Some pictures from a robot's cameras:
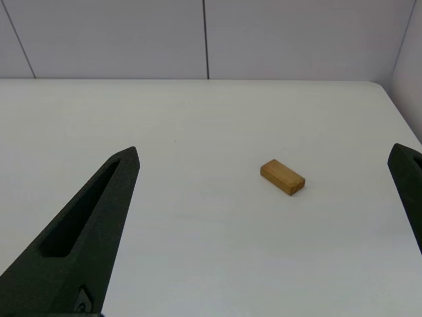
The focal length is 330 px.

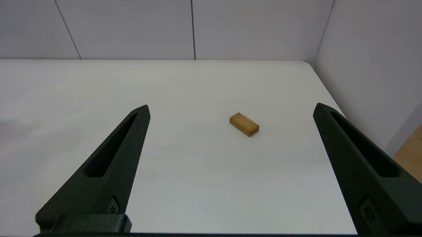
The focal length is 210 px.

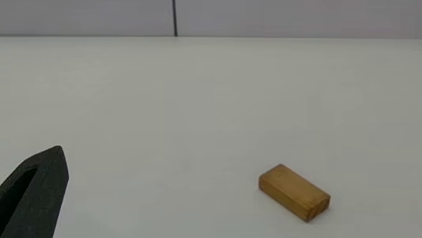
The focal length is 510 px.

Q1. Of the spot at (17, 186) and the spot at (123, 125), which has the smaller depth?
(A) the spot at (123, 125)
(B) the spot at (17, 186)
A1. (B) the spot at (17, 186)

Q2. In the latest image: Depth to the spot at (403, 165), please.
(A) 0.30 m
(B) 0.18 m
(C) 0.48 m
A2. (C) 0.48 m

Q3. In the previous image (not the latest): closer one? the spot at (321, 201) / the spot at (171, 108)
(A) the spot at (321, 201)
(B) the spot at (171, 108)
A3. (A) the spot at (321, 201)

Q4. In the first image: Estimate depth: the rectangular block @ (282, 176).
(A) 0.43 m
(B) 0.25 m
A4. (A) 0.43 m

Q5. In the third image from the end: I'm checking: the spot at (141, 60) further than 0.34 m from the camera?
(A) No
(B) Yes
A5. (B) Yes

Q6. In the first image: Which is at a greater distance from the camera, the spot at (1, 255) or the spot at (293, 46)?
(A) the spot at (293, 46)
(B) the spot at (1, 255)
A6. (A) the spot at (293, 46)

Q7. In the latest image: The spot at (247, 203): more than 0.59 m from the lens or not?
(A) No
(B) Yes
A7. (A) No

